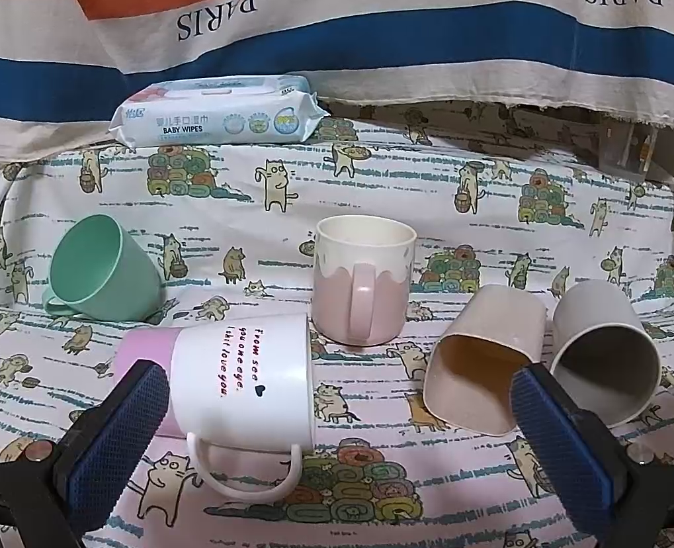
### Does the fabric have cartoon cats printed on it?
Yes

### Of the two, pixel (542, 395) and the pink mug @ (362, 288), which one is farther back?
The pink mug @ (362, 288).

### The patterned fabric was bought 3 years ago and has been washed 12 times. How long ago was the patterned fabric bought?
3 years ago

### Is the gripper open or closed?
Open

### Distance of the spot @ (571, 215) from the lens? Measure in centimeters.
43.1cm.

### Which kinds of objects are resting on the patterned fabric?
Cups, mugs and a pack of baby wipes

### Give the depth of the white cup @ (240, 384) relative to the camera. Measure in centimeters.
18.8cm.

